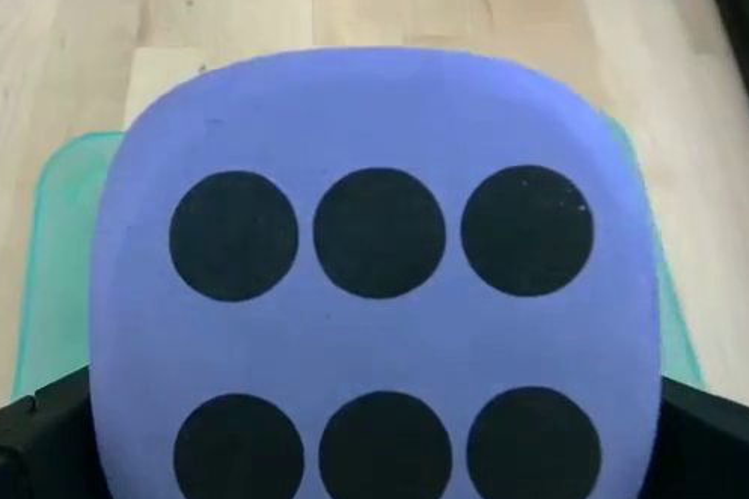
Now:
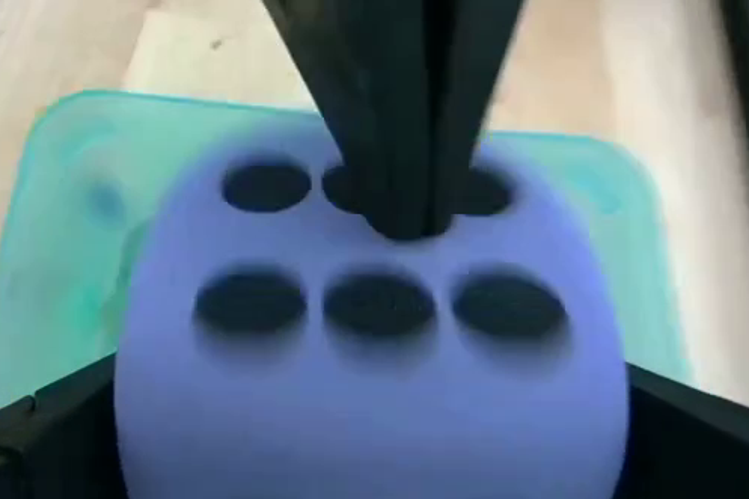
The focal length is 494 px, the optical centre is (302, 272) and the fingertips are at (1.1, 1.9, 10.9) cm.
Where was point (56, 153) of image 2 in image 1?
[64, 196]
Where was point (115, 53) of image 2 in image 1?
[111, 94]
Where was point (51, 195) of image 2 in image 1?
[68, 233]
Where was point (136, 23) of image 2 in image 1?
[127, 62]
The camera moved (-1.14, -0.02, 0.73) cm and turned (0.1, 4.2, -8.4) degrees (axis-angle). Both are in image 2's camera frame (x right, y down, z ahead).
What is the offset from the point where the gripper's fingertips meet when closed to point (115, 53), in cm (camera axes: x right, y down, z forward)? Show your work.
In image 1: (111, 94)
Lens distortion: small
Corrected for the turn = (111, 94) rotated by (-0.1, -4.2, 8.4) degrees = (98, 60)
Shift in x = 98 - 115 = -17 px
Pixels from centre = 98 - 302 = -204 px
Depth = (focal length * move right - pixels from centre * move ahead) / shift = (494 * (-1.14) - (-204) * 0.73) / (-17) = (-563.16 - (-148.92)) / (-17) = -414.24 / (-17) = 24.4 cm
Right of the camera = (x - centre x) * depth / focal length = (115 - 302) * 24.4 / 494 = -9.2 cm
Down from the camera = (y - centre y) * depth / focal length = (53 - 272) * 24.4 / 494 = -10.8 cm
Offset = (right, down, depth) - fingertips = (-9.2, -10.8, 24.4) - (1.1, 1.9, 10.9) = (-10.3, -12.7, 13.5) cm
Would closing now pinch that exact spot? no
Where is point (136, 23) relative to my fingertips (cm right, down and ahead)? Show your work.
In image 1: (127, 62)
Lens distortion: small
Corrected for the turn = (127, 62) rotated by (-0.1, -4.2, 8.4) degrees = (119, 31)
Shift in x = 119 - 136 = -17 px
Pixels from centre = 119 - 302 = -183 px
Depth = (focal length * move right - pixels from centre * move ahead) / shift = (494 * (-1.14) - (-183) * 0.73) / (-17) = (-563.16 - (-133.59)) / (-17) = -429.57 / (-17) = 25.3 cm
Right of the camera: about -8.6 cm
Down from the camera: about -12.9 cm
Offset = (right, down, depth) - fingertips = (-8.6, -12.9, 25.3) - (1.1, 1.9, 10.9) = (-9.7, -14.8, 14.4) cm
Would closing now pinch that exact spot? no
